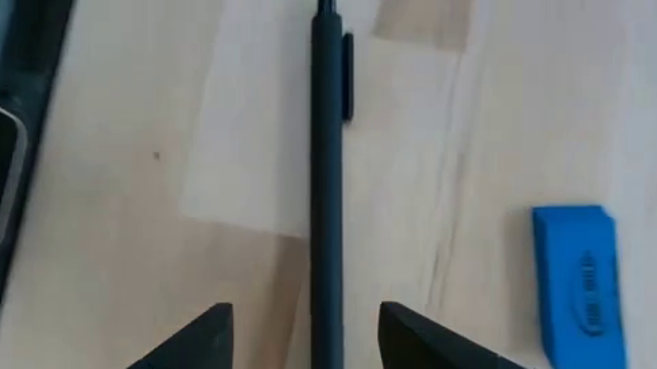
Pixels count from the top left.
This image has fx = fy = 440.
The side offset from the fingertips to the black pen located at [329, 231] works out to 7 mm to the right.
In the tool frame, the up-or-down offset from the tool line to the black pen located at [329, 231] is 13 mm up.
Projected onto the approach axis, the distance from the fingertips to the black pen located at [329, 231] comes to 31 mm.
